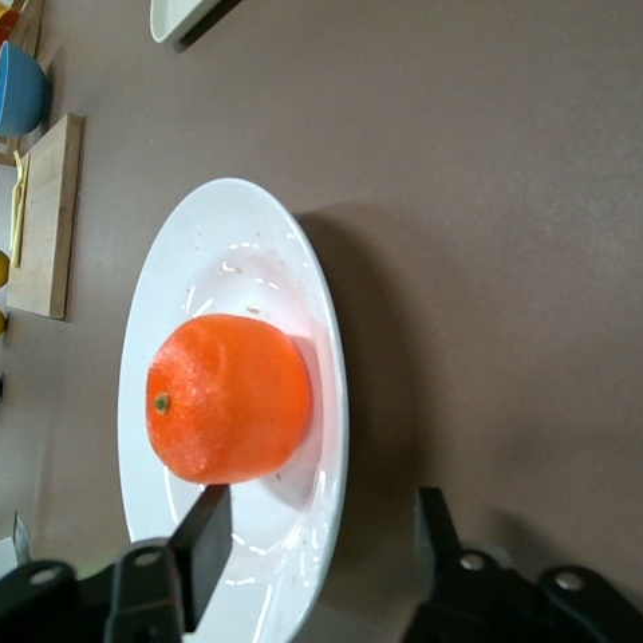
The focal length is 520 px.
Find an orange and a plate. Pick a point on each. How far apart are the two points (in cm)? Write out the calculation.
Orange: at (227, 391), depth ≈ 19.8 cm
Plate: at (229, 253), depth ≈ 27.1 cm
Difference across the image ≈ 6.5 cm
Depth difference = 27.1 - 19.8 = 7.3 cm
Straight-line distance = √(difference across the image² + depth difference²) = √(6.5² + 7.3²) = 9.8 cm
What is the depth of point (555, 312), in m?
0.16
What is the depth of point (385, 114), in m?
0.22
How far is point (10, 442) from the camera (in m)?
0.83
